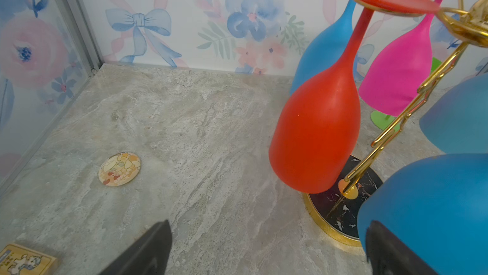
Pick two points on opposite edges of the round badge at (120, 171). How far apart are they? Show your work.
Real size ≈ 5.2 cm
Opposite edges: (113, 155), (125, 183)
Size in pixels = √((125 − 113)² + (183 − 155)²) = 30 px
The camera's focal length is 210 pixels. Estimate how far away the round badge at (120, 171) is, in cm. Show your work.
Depth = focal length × real size ÷ size in pixels = 210 × 5.2 ÷ 30 = 36.4 cm
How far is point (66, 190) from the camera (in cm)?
31.1
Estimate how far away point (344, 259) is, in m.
0.31
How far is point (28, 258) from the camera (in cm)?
24.3
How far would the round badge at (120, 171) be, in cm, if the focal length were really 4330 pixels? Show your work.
Depth = focal length × real size ÷ size in pixels = 4330 × 5.2 ÷ 30 = 750.5 cm
